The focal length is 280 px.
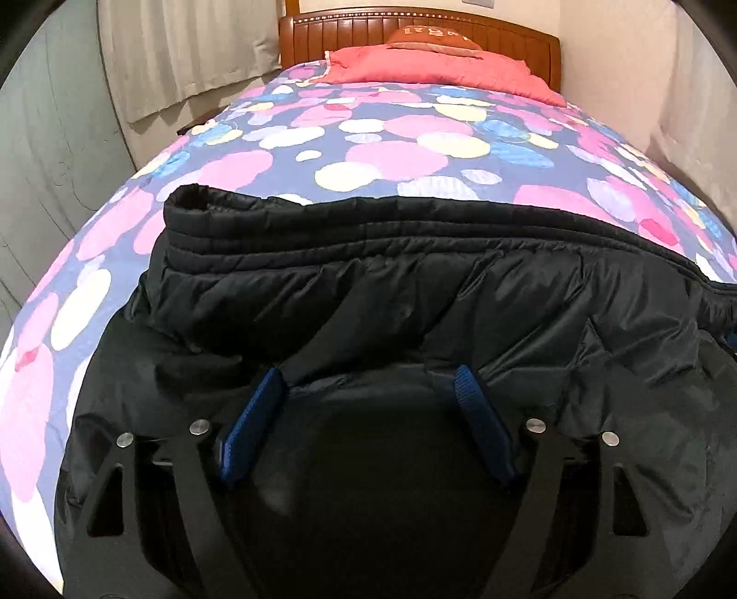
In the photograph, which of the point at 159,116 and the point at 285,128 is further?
the point at 159,116

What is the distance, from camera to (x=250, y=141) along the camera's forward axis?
39.6cm

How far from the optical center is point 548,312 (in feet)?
0.423

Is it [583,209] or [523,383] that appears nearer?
[523,383]

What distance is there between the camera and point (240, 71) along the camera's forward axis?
1.058 meters

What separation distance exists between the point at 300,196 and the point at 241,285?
161mm

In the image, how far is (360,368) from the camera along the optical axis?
0.440ft

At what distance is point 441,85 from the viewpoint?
74.9 cm

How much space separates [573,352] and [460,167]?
0.767 feet

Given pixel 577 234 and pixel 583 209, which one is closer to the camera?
pixel 577 234

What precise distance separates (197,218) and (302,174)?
194mm

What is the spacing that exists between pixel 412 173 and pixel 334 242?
0.187 metres

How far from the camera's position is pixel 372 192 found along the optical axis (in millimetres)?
247

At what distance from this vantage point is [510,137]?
36.5 cm

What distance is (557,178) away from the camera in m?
0.273

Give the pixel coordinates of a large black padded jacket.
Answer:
(415, 299)

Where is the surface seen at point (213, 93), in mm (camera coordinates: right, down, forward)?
(-914, -1204, 1159)

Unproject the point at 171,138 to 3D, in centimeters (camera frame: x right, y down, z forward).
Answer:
(-133.6, -107.8, 133.9)
